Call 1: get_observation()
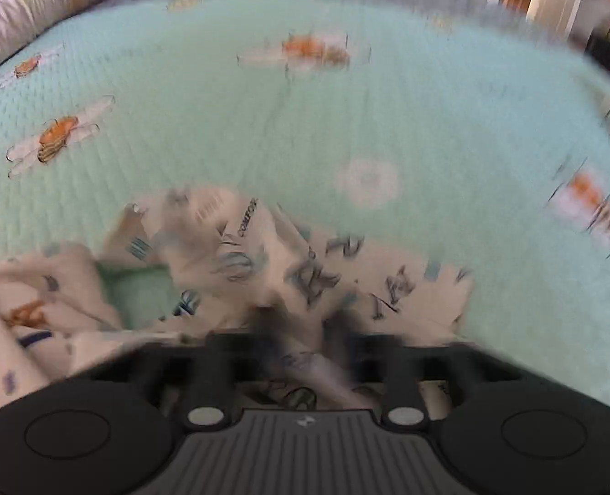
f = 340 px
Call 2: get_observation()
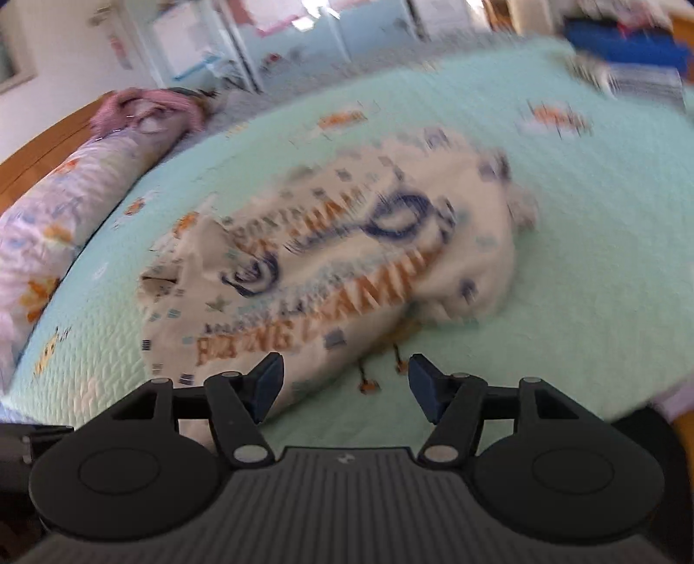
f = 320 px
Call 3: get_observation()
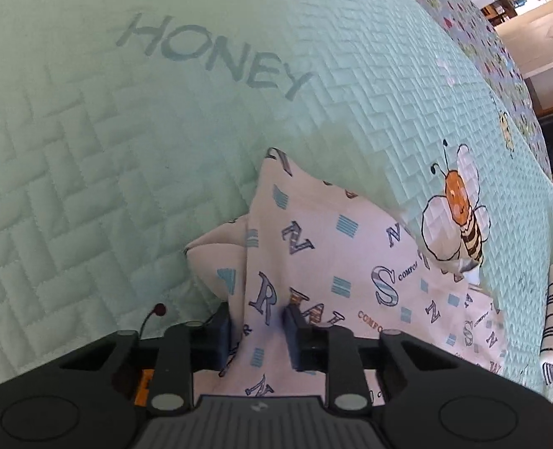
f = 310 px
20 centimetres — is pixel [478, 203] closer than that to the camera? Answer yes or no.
no
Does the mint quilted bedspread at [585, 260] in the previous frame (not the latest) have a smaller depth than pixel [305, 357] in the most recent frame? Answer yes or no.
no
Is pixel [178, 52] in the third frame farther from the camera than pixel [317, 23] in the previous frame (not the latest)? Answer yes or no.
no
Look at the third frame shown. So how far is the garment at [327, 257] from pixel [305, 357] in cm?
7.7 centimetres
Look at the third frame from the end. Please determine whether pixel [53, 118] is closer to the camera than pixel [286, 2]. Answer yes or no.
yes
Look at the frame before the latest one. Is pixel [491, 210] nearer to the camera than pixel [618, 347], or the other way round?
pixel [618, 347]
